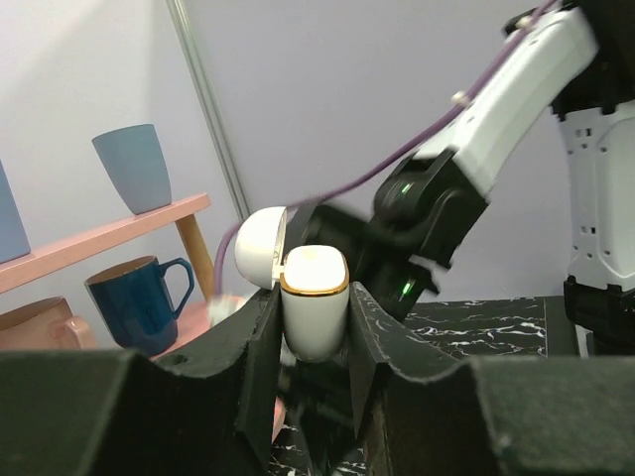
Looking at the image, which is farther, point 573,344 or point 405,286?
point 573,344

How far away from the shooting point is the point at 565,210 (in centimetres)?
72.3

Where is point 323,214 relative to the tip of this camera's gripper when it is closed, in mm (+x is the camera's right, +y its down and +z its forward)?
(5, -39, 129)

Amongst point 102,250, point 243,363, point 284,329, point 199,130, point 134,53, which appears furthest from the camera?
point 199,130

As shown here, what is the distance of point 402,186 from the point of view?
30.6 cm

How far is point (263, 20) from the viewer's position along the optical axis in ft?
2.803

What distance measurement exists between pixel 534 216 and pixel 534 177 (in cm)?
7.8

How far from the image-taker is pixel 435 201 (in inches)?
11.29

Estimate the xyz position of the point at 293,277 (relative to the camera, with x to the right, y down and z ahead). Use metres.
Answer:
(-0.008, 0.011, 0.120)

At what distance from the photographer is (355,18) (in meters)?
0.773

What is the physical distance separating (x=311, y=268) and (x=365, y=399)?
0.157 ft

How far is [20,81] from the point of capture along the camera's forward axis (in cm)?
64.0

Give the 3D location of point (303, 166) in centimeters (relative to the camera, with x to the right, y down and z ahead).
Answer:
(-3.8, -18.2, 93.5)

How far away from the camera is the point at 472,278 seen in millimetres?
838

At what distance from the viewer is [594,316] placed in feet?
1.381

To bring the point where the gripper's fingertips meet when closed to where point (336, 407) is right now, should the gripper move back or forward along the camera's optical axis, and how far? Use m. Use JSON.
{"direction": "forward", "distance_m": 0.152}

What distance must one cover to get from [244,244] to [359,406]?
57mm

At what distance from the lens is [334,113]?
33.77 inches

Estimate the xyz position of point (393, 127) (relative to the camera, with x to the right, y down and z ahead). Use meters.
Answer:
(0.156, -0.240, 0.812)

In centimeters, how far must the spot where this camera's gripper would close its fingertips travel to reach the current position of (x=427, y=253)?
15.5

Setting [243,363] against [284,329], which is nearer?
[243,363]

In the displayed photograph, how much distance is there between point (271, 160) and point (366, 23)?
1.232 feet

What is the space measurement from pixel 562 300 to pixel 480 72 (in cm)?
44.5

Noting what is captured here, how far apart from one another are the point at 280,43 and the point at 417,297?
2.477 ft

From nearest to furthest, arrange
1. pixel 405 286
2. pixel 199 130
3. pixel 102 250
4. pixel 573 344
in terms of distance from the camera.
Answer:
pixel 405 286
pixel 102 250
pixel 573 344
pixel 199 130

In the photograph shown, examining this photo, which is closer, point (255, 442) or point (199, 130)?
point (255, 442)

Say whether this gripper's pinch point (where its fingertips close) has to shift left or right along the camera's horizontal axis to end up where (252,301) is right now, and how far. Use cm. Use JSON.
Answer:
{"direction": "left", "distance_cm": 1.8}
